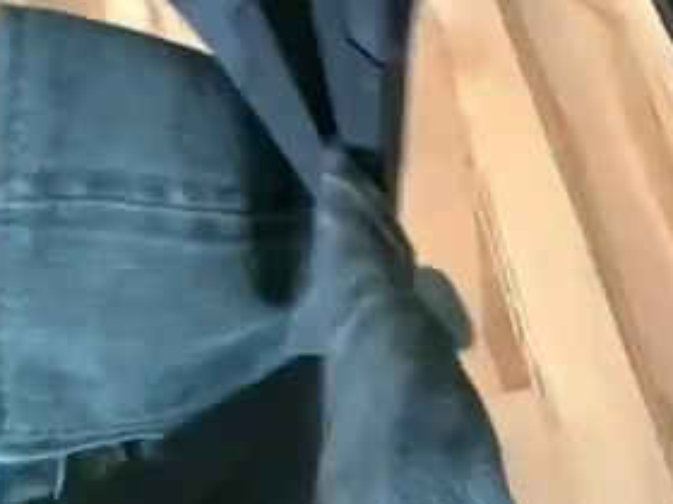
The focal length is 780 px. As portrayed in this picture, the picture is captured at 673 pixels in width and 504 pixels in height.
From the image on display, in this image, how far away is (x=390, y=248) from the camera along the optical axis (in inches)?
5.70

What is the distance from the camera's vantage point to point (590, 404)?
0.942 feet

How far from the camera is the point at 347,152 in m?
0.156

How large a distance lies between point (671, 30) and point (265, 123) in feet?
1.073

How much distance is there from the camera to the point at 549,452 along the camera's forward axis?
10.88 inches

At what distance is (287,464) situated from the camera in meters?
0.088

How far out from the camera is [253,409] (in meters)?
0.088

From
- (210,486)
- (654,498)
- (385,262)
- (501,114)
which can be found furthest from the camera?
(501,114)

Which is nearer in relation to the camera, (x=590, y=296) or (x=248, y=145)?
(x=248, y=145)

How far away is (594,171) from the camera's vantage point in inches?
13.62

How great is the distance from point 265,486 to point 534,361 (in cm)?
23.0

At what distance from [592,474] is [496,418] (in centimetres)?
4.1

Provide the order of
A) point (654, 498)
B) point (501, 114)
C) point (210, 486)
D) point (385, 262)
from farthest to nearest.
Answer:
point (501, 114)
point (654, 498)
point (385, 262)
point (210, 486)

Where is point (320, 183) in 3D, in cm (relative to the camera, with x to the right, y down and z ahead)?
(-0.3, -1.3, 15.6)

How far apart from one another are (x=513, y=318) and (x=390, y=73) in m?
0.173

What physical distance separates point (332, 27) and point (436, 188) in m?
0.189

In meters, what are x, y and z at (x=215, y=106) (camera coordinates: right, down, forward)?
(-0.024, -0.029, 0.164)

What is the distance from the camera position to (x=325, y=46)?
150 mm

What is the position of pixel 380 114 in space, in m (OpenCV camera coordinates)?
(0.009, -0.027, 0.153)

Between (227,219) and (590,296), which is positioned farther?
(590,296)

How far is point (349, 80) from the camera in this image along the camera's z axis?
0.497ft
